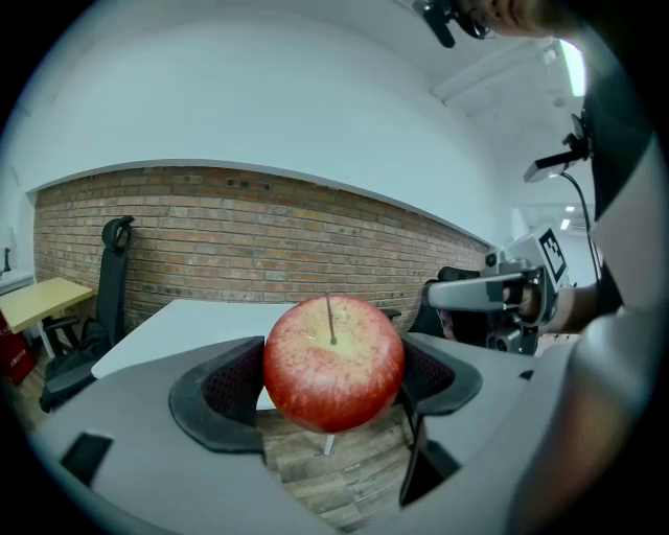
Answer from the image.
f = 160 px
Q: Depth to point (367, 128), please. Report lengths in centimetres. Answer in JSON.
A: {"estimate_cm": 73.1}
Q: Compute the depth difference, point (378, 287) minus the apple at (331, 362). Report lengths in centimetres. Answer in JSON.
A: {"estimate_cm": 99.5}
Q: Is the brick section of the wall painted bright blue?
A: No, the bricks are a brownish tan colour.
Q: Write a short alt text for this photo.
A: Gripper holding fruit in an office
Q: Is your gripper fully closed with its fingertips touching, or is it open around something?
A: It is open part way, with its fingers closed around an object that keeps them apart.
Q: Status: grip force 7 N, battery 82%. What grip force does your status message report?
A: The reported grip force is 7 N.
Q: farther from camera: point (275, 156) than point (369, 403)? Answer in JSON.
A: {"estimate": true}
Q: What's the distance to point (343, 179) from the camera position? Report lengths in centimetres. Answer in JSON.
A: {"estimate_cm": 72.4}
